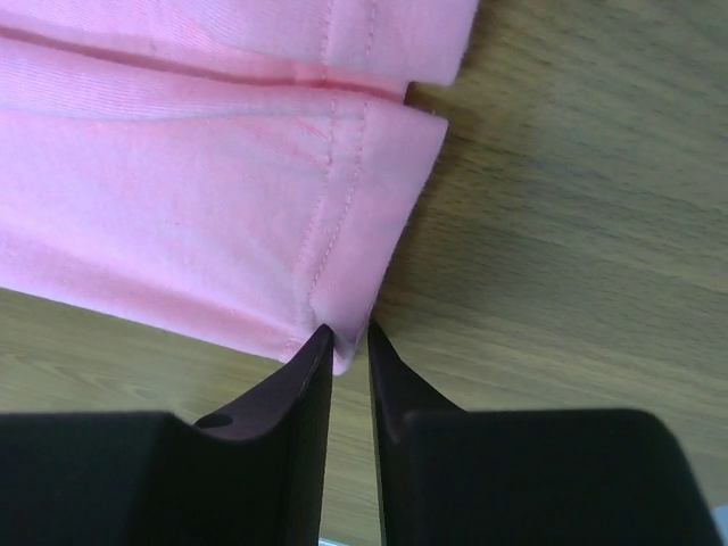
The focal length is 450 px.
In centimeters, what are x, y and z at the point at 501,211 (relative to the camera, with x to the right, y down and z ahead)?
(3.1, -1.5, 10.5)

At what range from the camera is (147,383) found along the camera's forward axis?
0.693 ft

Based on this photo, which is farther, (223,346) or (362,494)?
(362,494)

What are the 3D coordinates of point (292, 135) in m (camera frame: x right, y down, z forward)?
(-0.016, -0.030, 0.097)

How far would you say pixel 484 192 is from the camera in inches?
4.03

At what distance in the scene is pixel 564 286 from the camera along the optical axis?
11.8 centimetres

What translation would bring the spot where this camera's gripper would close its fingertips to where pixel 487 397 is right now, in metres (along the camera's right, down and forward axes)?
(0.049, 0.025, 0.015)

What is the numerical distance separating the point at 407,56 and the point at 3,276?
0.14 m

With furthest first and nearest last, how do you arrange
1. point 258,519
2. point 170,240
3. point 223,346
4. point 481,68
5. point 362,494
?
point 362,494 → point 223,346 → point 170,240 → point 481,68 → point 258,519

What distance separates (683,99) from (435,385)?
4.55 inches

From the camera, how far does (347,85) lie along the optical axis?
8.8 centimetres

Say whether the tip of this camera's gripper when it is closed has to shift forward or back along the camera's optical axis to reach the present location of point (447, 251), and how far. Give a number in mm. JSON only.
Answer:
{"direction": "back", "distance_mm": 32}

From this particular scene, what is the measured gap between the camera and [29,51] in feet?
0.31

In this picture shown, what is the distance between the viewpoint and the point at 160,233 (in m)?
0.12

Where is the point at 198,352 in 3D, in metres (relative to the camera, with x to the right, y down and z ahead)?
(-0.067, 0.030, 0.180)

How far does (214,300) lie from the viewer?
0.14 metres

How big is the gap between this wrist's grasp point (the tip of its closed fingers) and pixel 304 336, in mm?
15

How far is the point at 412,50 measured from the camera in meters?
0.08

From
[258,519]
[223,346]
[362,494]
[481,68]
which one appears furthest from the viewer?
[362,494]

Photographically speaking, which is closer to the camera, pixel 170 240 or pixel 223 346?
pixel 170 240

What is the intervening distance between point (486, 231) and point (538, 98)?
3.4 cm

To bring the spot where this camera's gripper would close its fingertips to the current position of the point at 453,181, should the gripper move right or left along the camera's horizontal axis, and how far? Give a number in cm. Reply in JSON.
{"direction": "right", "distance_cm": 2.5}

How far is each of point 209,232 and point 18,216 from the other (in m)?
0.06

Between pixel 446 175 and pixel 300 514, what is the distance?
74 millimetres

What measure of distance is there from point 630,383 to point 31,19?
0.602 feet

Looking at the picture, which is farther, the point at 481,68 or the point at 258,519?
the point at 481,68

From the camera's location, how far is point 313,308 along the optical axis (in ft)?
0.44
